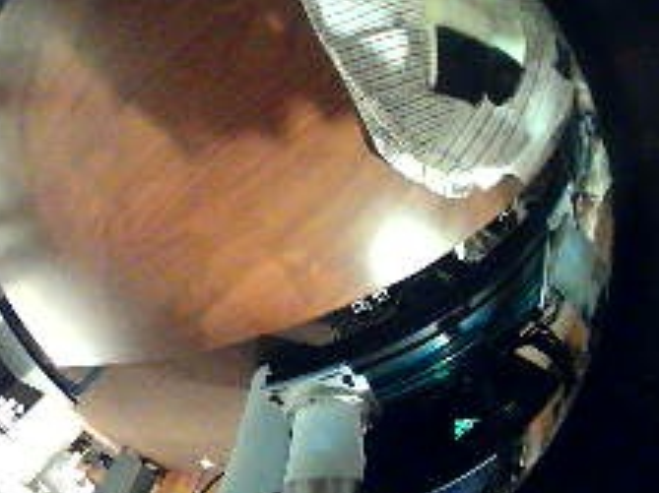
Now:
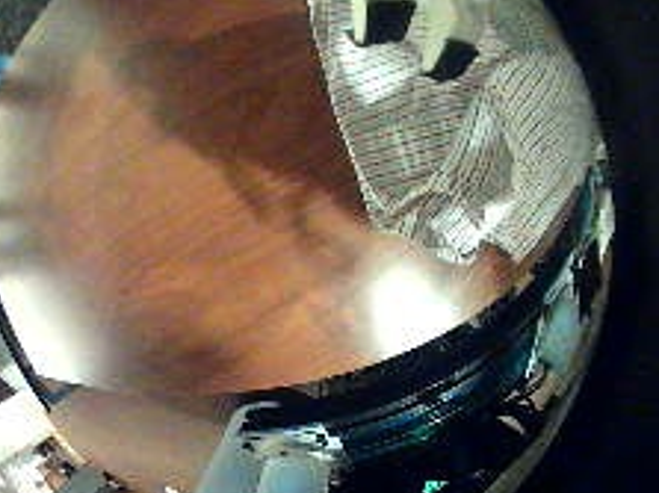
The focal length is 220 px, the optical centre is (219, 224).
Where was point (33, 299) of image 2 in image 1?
[42, 295]
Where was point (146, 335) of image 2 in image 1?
[157, 300]
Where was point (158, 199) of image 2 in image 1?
[147, 158]
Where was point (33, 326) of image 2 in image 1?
[47, 322]
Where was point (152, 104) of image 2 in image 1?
[126, 68]
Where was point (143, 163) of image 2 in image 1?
[126, 127]
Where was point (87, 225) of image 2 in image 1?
[81, 203]
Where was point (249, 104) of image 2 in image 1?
[223, 49]
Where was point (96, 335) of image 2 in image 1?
[108, 313]
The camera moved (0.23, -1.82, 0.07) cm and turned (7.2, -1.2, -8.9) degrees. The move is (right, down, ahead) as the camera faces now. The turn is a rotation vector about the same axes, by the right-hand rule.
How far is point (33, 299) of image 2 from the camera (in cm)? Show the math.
Same point in image 1: (42, 295)
Lens distortion: too large to triangulate
Estimated depth ~ 28.4 cm
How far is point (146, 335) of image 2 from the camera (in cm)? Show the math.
Same point in image 1: (157, 300)
Lens distortion: too large to triangulate
Estimated depth ~ 19.3 cm
